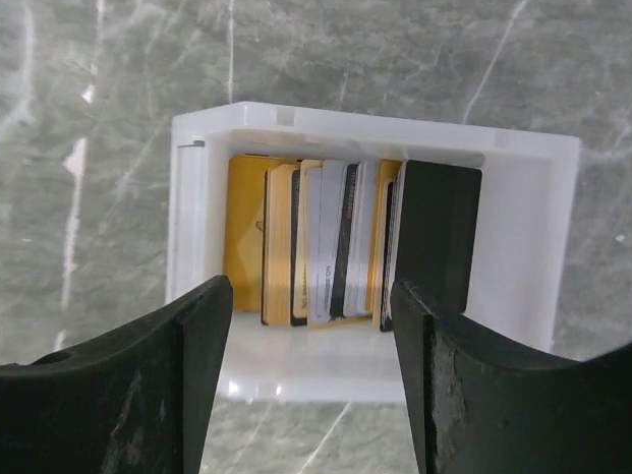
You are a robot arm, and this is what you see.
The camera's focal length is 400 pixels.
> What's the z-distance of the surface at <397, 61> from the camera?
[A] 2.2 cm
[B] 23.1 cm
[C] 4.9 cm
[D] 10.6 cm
B
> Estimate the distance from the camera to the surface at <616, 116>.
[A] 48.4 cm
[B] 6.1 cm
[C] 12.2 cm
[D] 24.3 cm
D
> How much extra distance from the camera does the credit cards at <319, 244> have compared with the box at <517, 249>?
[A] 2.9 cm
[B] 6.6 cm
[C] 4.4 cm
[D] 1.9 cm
A
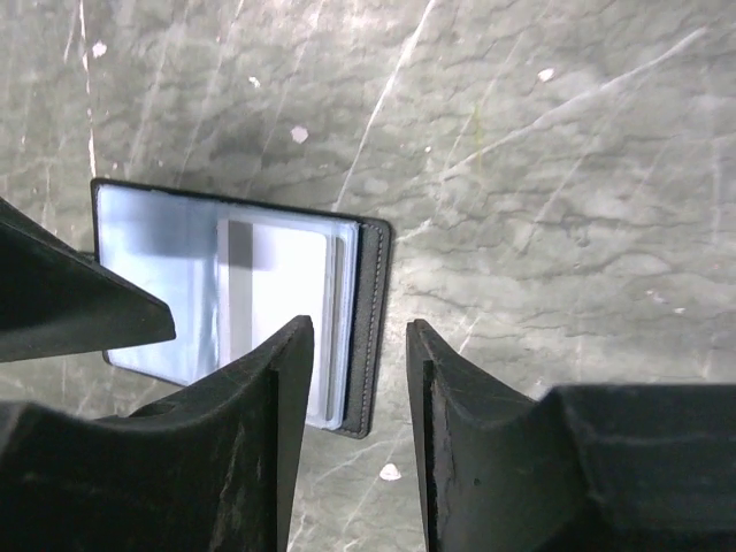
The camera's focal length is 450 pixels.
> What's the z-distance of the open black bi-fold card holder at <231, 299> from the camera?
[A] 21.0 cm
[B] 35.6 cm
A
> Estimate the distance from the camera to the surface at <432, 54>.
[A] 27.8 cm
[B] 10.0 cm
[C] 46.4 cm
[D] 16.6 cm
D
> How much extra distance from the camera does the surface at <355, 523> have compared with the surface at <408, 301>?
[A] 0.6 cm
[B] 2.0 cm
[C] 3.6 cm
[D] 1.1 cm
C
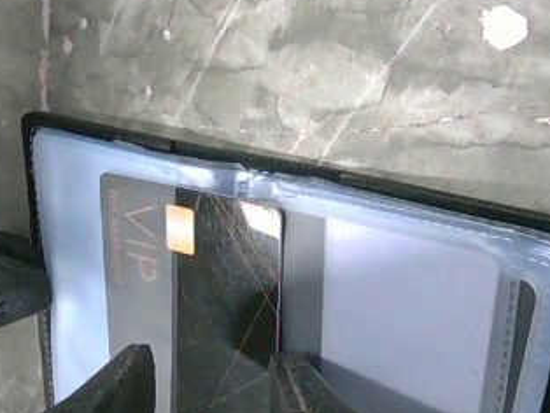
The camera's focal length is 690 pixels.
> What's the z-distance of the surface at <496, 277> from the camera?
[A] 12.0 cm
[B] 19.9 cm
A
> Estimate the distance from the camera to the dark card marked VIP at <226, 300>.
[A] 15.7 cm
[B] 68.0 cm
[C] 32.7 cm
A
